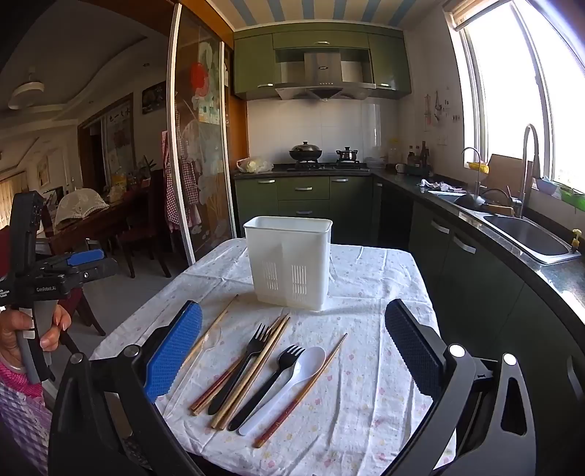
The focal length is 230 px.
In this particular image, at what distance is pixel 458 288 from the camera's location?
0.62m

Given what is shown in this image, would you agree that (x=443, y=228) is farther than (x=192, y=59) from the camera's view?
No

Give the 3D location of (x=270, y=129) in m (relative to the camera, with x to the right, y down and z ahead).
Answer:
(-0.223, -1.262, 2.299)

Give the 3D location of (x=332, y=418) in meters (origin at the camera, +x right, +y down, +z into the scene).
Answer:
(0.050, 0.212, 0.207)

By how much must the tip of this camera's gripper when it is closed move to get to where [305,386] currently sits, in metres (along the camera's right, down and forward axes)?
(0.018, 0.156, 0.128)

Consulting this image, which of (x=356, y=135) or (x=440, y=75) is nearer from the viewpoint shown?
(x=440, y=75)

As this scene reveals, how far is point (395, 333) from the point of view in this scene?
0.09 meters

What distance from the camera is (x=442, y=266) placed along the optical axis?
29.54 inches

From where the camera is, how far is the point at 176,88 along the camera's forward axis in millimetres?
1023

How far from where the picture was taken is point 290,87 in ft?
5.60

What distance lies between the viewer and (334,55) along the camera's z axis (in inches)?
64.19

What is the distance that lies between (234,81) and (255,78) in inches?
8.69

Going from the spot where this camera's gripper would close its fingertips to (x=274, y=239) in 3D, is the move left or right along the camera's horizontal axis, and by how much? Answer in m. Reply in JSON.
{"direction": "left", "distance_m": 0.028}

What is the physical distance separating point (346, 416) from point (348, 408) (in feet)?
0.04

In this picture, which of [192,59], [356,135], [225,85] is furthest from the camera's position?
[356,135]

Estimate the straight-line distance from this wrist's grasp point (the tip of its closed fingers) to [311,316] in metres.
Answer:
0.28

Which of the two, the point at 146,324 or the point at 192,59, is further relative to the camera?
the point at 192,59

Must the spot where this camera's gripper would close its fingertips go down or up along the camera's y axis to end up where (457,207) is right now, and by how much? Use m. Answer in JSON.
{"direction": "up", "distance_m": 0.176}

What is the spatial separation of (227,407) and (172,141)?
1279 millimetres

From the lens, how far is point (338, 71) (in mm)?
1699

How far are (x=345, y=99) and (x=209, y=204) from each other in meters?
1.84

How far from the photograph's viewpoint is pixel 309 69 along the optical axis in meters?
1.72

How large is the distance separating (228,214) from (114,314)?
137.7 cm

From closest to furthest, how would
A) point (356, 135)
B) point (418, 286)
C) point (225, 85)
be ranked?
point (418, 286) < point (225, 85) < point (356, 135)

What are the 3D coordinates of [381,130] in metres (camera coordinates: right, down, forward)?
(1.027, -1.254, 2.172)

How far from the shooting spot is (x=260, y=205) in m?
2.09

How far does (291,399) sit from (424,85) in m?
2.37
